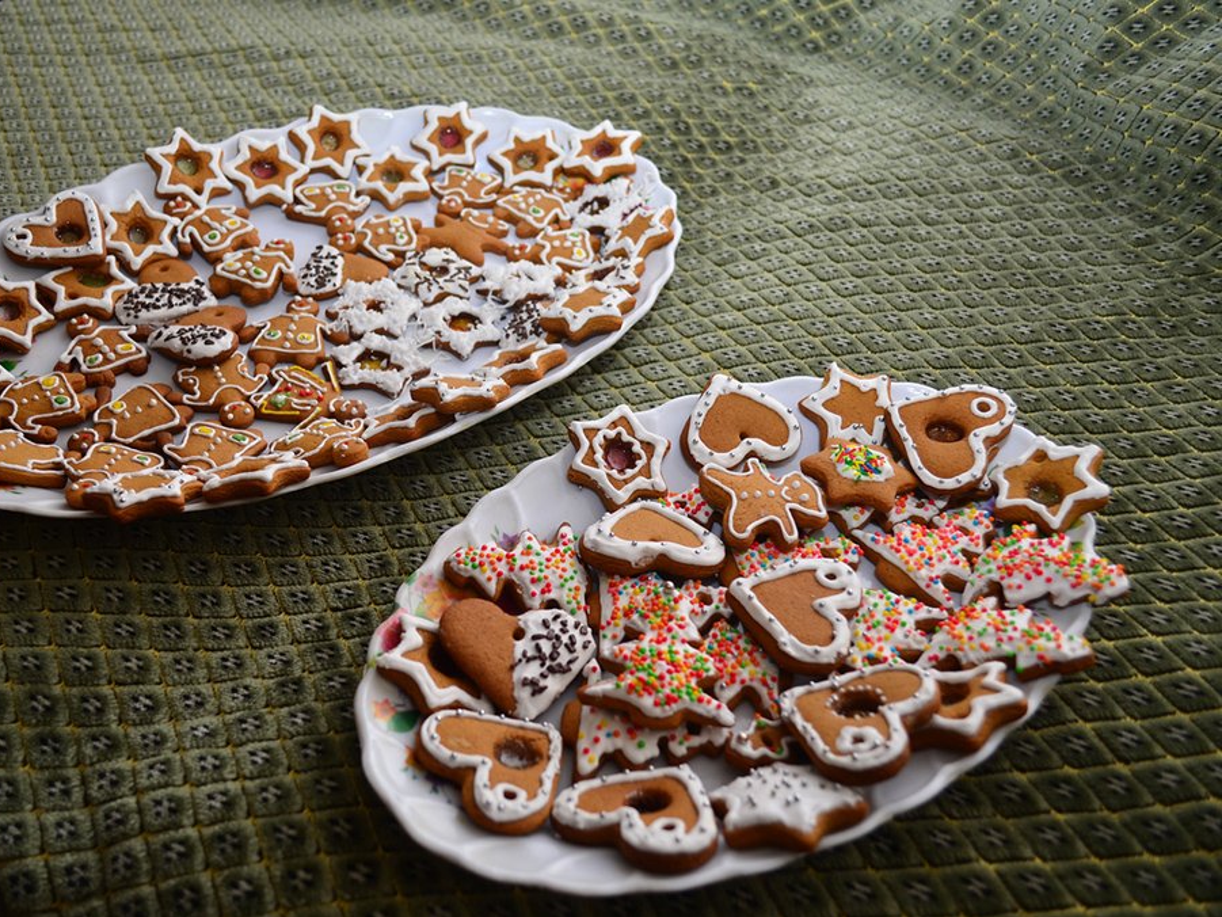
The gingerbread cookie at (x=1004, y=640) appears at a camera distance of 61.6 centimeters.
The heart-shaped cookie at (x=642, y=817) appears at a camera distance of 58.1 centimeters.
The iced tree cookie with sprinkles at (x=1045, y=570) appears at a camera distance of 63.7 centimeters.
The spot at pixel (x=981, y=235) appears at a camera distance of 86.2 centimeters.
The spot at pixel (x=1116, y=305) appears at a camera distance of 81.1 centimeters.
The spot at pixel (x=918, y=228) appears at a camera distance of 86.9 centimeters.
